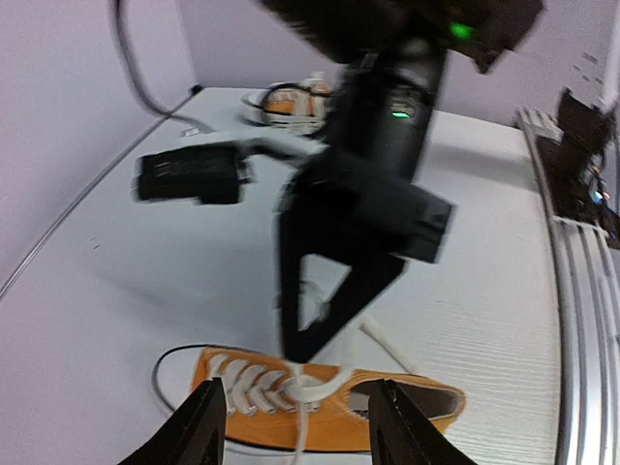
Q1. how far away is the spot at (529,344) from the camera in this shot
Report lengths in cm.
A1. 26.2

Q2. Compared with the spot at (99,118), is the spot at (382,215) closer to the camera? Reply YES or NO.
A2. YES

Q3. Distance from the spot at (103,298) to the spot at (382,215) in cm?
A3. 35.5

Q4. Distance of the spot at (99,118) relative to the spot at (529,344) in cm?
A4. 73.7

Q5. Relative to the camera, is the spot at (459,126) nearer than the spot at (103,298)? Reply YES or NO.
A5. NO

